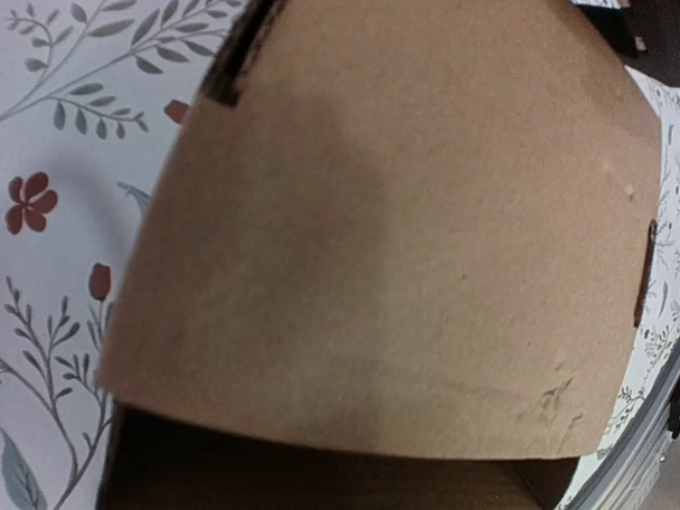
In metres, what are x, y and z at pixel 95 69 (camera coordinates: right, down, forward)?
(-0.066, -0.050, 0.080)

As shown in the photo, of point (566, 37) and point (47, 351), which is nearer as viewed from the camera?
point (566, 37)

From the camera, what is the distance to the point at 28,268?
7.7 cm

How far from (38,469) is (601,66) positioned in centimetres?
18.3

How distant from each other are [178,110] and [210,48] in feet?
0.068

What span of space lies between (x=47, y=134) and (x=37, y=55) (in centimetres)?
2.5

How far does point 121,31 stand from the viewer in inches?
3.22

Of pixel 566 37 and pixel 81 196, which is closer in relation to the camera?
pixel 566 37

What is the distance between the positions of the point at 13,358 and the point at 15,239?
33 mm

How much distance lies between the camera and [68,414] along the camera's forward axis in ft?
0.267

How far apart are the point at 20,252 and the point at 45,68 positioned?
5.1 centimetres

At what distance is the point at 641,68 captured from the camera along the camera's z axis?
0.258 ft

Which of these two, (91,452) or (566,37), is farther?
(91,452)

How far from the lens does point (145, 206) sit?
89mm

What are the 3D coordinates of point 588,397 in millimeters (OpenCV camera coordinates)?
(57, 33, 71)

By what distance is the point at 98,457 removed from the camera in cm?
8.5

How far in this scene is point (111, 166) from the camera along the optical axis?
8.5 centimetres

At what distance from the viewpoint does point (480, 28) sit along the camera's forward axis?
4.9cm

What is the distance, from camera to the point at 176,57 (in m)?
0.089

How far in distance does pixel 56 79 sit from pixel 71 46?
11 millimetres

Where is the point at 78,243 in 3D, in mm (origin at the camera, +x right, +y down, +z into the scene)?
(-67, -3, 82)
